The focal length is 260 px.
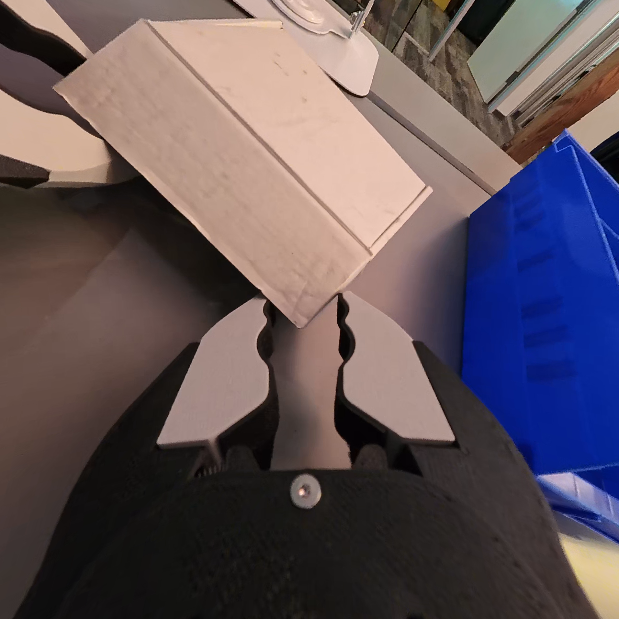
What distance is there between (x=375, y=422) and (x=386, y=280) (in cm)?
16.4

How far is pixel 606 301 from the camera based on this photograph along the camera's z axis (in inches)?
5.58

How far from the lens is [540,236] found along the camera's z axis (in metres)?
0.20

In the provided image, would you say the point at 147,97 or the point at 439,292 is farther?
the point at 439,292

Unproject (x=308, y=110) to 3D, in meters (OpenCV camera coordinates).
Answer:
(-0.001, -0.111, 0.146)

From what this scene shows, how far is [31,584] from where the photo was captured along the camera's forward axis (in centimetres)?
8.7

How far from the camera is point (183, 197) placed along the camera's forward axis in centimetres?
11.5

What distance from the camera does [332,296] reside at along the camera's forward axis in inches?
4.86

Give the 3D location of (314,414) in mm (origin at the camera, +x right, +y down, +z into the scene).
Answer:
(3, 60, 148)

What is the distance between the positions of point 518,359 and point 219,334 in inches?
7.42

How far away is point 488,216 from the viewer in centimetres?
28.2

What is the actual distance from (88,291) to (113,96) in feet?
0.28

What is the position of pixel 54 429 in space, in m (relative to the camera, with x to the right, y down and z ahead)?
(-0.099, 0.047, 0.101)

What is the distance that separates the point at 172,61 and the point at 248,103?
0.04 m

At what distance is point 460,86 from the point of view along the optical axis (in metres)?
3.00

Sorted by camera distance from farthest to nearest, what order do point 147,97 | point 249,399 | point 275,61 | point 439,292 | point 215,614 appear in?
point 439,292 > point 275,61 > point 147,97 > point 249,399 > point 215,614

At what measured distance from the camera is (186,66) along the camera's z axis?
117mm

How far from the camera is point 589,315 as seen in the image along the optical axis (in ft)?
0.48

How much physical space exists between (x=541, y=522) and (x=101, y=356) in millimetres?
152

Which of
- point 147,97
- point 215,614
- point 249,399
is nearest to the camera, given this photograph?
point 215,614

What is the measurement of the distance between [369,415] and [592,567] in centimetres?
29.4

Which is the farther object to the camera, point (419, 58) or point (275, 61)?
point (419, 58)
